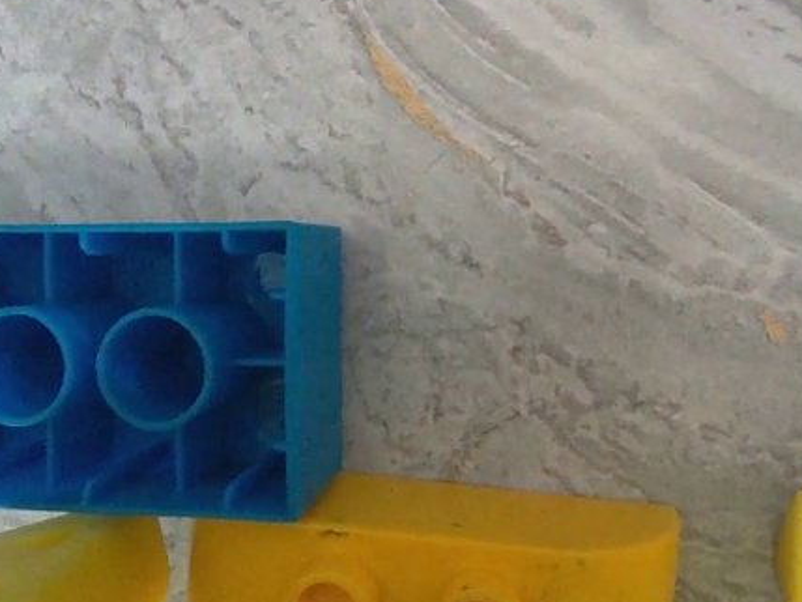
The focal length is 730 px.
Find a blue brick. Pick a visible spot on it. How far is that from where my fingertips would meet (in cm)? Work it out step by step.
Where the fingertips would meet: pixel (476, 533), depth ~ 9.3 cm
Blue brick: pixel (227, 367), depth ~ 8.3 cm
Ahead = object depth - fingertip depth = 8.3 - 9.3 = -1.0 cm
Right of the fingertips ~ -2.8 cm
Down from the fingertips ~ -2.3 cm
Straight-line distance = sqrt(ahead**2 + right**2 + down**2) = sqrt((-1.0)**2 + (-2.8)**2 + (-2.3)**2) = 3.8 cm
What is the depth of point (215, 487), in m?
0.083
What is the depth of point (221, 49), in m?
0.100
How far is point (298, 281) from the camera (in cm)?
8.0
